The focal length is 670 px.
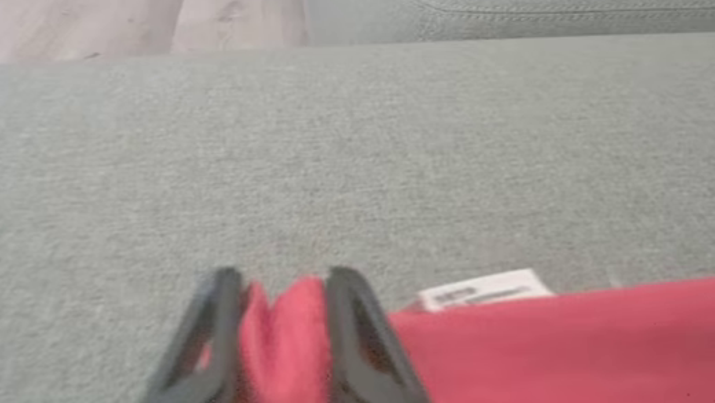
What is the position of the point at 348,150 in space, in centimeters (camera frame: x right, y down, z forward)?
(-0.4, -1.8, 24.6)

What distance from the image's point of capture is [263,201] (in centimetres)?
21.7

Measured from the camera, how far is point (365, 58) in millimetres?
331

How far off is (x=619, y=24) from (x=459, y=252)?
1.337ft

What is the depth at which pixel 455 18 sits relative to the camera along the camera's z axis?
1.751 ft

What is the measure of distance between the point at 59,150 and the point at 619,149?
0.203 meters

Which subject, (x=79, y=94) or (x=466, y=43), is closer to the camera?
(x=79, y=94)

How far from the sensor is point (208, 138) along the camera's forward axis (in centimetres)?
25.3

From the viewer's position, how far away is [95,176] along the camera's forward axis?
230 millimetres

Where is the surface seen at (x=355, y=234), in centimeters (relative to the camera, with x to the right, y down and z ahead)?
(-0.1, 1.0, 20.2)

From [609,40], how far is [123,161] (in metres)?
0.256

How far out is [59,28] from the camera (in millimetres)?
1359

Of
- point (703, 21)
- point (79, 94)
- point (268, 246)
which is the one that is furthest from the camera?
point (703, 21)

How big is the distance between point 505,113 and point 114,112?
15.9cm

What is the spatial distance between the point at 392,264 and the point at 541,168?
2.87 inches

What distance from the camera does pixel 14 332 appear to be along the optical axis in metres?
0.166

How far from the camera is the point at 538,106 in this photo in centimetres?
27.7

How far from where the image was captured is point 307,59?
32.8 cm

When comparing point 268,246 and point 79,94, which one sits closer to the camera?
point 268,246

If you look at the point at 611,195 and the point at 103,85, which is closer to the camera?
the point at 611,195

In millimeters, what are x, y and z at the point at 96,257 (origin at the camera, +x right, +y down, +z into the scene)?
(-76, 17, 191)

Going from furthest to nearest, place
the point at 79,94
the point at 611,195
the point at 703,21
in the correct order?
the point at 703,21, the point at 79,94, the point at 611,195

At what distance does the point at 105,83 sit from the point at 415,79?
143mm
